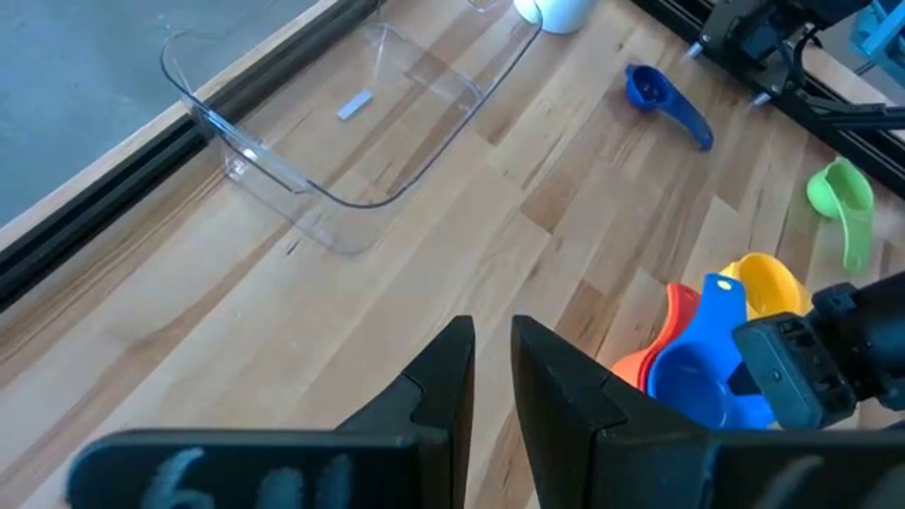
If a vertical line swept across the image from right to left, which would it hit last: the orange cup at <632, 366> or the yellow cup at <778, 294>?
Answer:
the orange cup
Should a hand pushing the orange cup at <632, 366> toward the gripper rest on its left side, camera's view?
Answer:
no
